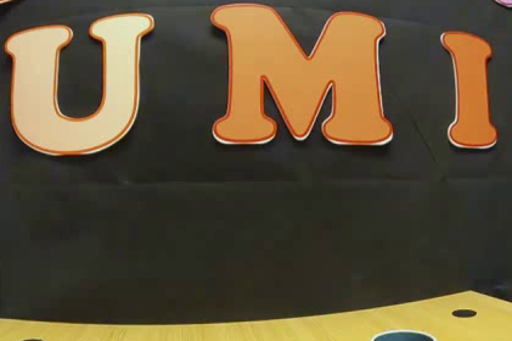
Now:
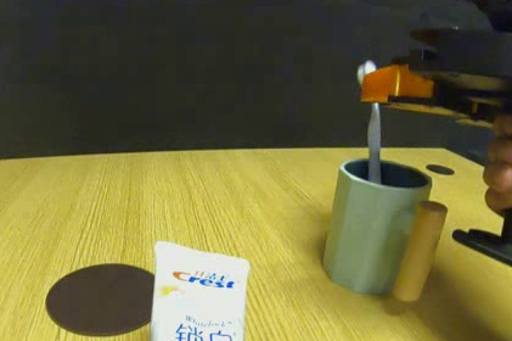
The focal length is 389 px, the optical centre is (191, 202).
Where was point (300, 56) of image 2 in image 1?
[338, 235]
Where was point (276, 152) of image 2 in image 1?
[322, 316]
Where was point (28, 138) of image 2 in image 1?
[115, 306]
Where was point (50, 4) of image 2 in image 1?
[135, 197]
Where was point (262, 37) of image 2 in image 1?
[306, 222]
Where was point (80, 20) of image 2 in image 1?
[161, 212]
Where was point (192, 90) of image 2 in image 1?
[252, 270]
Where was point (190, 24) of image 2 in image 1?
[249, 216]
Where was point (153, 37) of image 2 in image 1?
[220, 227]
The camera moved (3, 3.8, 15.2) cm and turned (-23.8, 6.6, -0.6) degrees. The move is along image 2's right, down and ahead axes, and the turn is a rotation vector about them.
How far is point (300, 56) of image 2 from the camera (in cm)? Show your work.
Match in image 1: (338, 235)
Lens distortion: too large to triangulate
Estimated depth ≈ 58.2 cm
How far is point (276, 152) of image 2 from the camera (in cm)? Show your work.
Match in image 1: (322, 316)
Lens distortion: too large to triangulate
Estimated depth ≈ 66.0 cm
